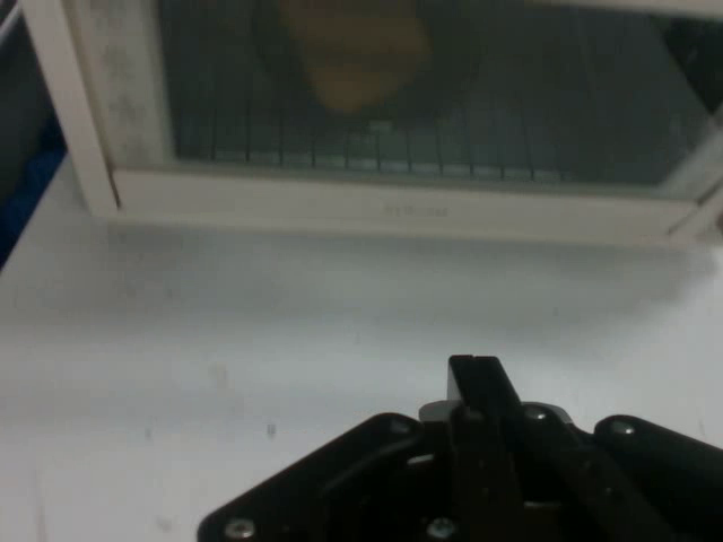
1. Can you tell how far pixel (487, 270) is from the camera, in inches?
about 20.9 inches
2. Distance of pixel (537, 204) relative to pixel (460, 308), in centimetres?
about 9.4 centimetres
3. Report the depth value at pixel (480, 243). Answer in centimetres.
about 54.2 centimetres
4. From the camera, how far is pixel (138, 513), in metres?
about 0.415 metres
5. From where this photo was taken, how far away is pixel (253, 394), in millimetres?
about 458 millimetres
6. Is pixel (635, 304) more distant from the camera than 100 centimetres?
nope
